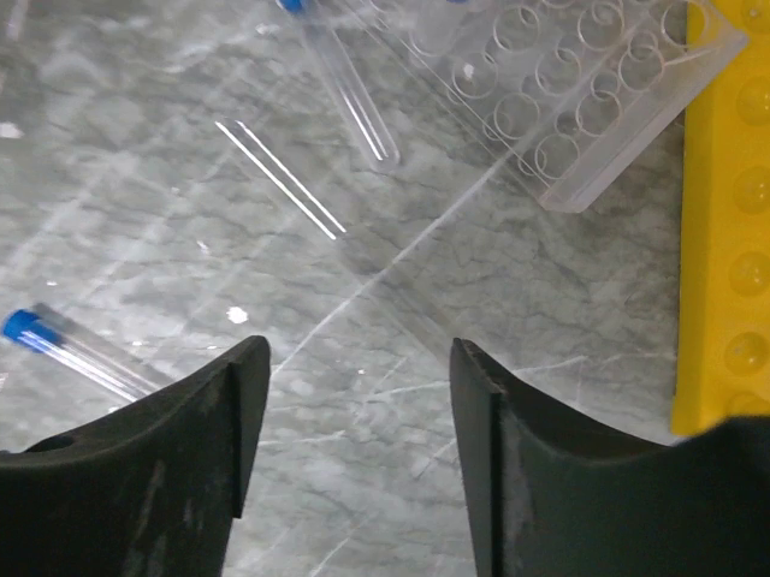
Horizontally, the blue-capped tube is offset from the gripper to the left.
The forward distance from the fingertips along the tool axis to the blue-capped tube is 3.5 cm.
